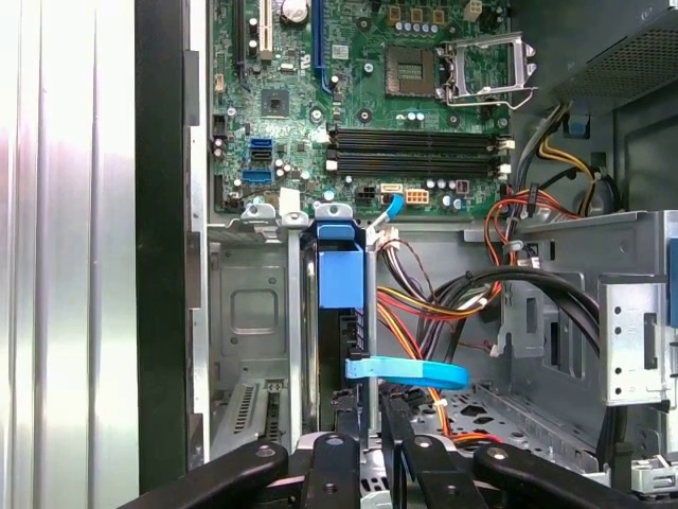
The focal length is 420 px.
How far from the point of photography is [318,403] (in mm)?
198

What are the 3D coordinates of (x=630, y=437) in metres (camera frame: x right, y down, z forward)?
(0.162, 0.099, 0.230)

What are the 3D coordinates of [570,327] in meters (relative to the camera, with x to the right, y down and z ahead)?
(0.195, 0.057, 0.350)

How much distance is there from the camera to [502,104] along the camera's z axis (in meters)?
0.352

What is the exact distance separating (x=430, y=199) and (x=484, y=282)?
84 millimetres

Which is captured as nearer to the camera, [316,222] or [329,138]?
[316,222]

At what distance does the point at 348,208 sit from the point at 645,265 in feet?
0.545

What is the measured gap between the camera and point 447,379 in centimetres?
19.1

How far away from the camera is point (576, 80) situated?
30.3cm

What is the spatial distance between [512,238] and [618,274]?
106 mm

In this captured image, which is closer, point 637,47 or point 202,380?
point 202,380

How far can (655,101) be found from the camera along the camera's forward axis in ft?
1.130

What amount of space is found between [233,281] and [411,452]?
0.836 feet

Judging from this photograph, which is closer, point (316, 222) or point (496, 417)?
point (316, 222)

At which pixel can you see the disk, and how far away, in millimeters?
[336, 317], 199 millimeters

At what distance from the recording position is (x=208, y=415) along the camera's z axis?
0.177 m

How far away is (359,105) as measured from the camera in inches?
13.40

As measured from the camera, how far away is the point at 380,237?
339 mm
